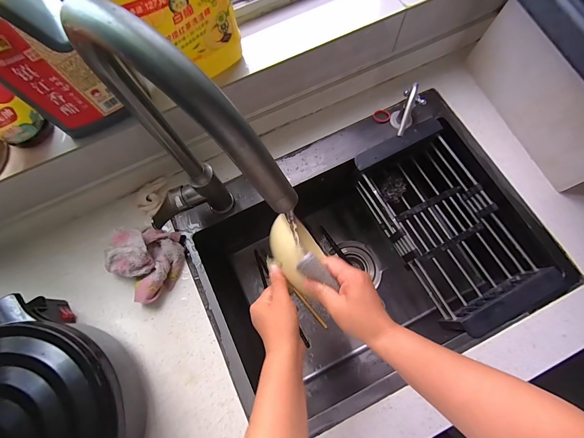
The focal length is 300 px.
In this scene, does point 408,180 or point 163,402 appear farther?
point 408,180

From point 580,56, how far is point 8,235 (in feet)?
3.104

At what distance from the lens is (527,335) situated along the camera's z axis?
0.483m

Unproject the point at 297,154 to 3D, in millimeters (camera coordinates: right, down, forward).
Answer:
(12, -130, 593)

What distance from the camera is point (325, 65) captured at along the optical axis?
0.577 metres

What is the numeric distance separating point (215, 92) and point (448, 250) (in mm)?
595

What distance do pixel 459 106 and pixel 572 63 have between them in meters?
0.210

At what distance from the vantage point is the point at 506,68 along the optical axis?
0.565m

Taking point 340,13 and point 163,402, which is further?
point 340,13

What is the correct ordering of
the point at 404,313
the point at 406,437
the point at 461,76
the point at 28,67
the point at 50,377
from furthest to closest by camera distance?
the point at 404,313 → the point at 461,76 → the point at 406,437 → the point at 50,377 → the point at 28,67

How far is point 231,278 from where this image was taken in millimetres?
697

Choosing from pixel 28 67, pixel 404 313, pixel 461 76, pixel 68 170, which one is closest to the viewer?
pixel 28 67

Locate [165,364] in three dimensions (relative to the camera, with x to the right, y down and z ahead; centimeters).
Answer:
(-20.7, 24.0, 48.6)

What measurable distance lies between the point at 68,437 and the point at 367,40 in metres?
0.764

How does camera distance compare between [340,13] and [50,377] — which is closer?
[50,377]

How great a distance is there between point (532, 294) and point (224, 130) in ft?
1.939

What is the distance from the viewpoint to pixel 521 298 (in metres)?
0.502

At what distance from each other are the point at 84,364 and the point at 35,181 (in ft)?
1.051

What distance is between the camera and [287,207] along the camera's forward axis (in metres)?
0.229

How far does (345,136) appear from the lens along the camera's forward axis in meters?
0.608

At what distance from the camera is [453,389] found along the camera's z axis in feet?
1.001

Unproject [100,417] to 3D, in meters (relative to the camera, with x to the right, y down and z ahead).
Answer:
(-0.236, 0.246, 0.365)

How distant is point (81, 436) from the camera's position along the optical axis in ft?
1.176
